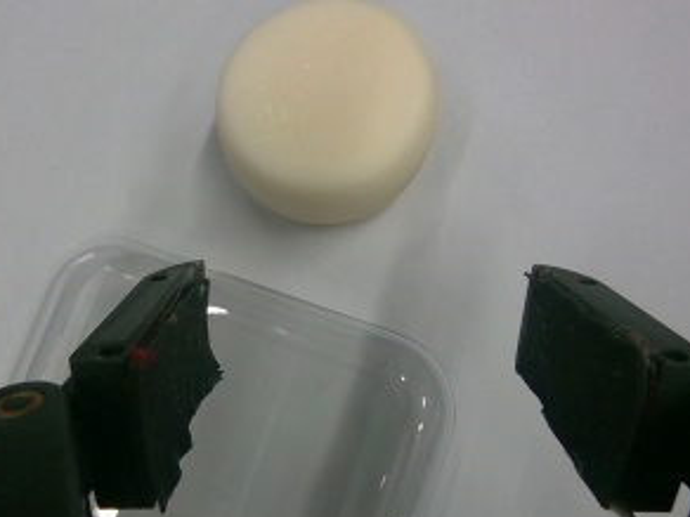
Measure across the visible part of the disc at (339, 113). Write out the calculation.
Actual size: about 6.3 cm
Edge pixels: (216, 113), (435, 113)
Apparent size = 435 - 216 = 219 px
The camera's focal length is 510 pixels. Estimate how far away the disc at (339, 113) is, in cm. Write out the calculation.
Depth = focal length * actual size / apparent size = 510 * 6.3 / 219 = 14.7 cm
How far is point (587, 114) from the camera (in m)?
0.171
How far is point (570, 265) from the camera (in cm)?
16.3
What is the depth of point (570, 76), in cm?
17.4
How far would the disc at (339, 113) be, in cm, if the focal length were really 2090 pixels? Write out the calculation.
Depth = focal length * actual size / apparent size = 2090 * 6.3 / 219 = 60.1 cm
